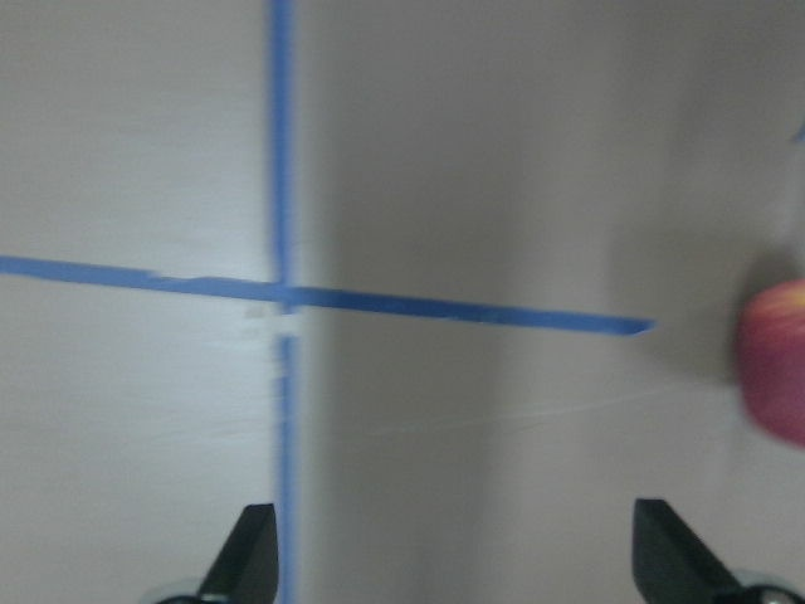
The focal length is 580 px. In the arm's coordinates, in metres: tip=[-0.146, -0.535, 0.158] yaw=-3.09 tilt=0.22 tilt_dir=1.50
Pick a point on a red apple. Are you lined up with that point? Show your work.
Red apple: pixel (770, 342)
Where the gripper would land: (436, 312)
Offset right in the picture ≈ 0.164 m
Offset up in the picture ≈ -0.005 m
Picture right, in the arm's axes = (cos(yaw), sin(yaw)) = (cos(-3.09), sin(-3.09)) = (-0.999, -0.052)
Picture up, in the arm's axes = (-sin(yaw), cos(yaw)) = (0.052, -0.999)
Move = offset right × picture right + offset up × picture up = 0.164 × (-0.999, -0.052) + (-0.005) × (0.052, -0.999) = (-0.164, -0.004) m
Goal = tip + move = (-0.146, -0.535) + (-0.164, -0.004) = (-0.310, -0.539) m
Distance to move = √((-0.164)² + (-0.004)²) = 0.164 m
Lined up (within 0.02 m)? 0.164 ≥ 0.02, so no
